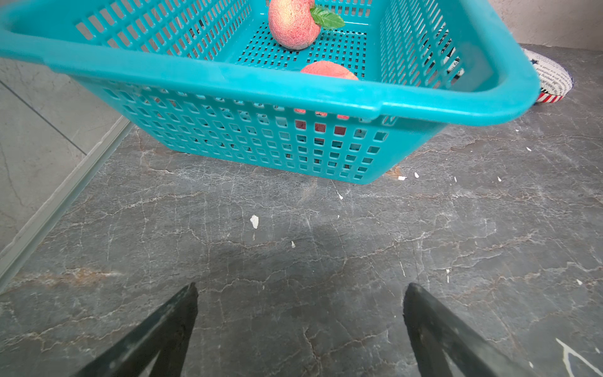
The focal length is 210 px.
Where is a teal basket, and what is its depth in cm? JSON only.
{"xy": [187, 64], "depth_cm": 8.4}
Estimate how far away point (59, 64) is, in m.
0.09
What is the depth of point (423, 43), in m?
0.16
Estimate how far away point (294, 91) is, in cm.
7.7
